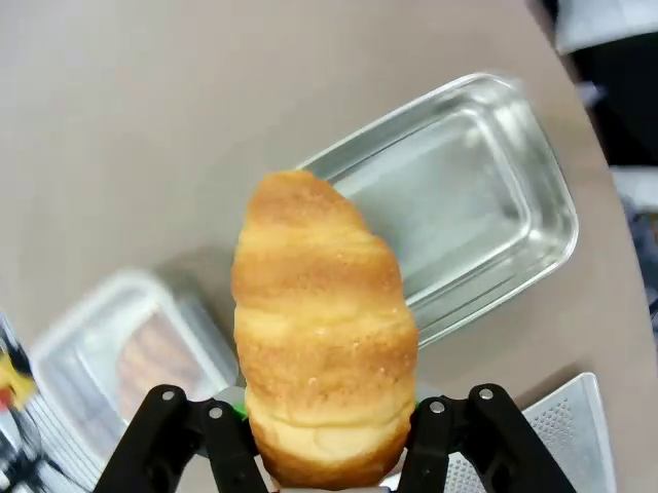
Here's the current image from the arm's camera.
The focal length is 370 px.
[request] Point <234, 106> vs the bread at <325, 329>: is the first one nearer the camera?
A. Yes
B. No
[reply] B. No
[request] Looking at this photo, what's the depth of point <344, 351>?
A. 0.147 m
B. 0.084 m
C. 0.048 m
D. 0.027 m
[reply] B. 0.084 m
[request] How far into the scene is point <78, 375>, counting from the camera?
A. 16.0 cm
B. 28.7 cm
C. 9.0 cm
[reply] B. 28.7 cm
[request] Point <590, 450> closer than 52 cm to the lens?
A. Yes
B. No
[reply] A. Yes
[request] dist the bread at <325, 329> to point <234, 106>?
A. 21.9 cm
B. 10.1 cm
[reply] A. 21.9 cm
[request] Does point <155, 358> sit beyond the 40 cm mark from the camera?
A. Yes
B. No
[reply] B. No
